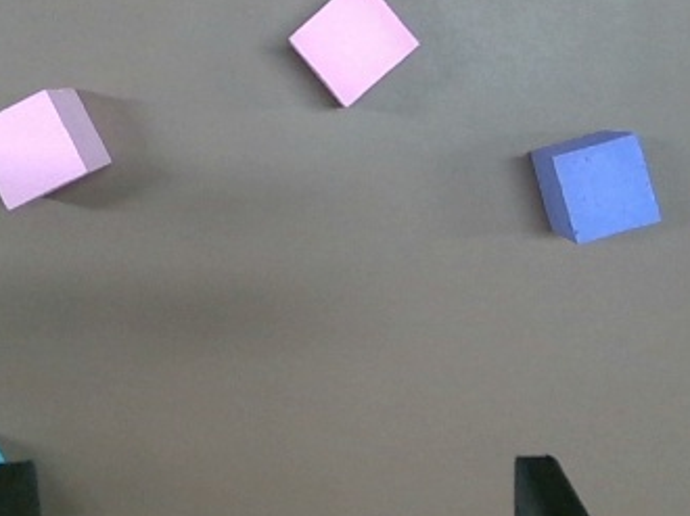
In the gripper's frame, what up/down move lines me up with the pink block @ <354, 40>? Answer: Up: 10.3 cm.
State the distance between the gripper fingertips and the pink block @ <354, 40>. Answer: ~38.3 cm.
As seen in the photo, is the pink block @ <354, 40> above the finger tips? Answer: Yes.
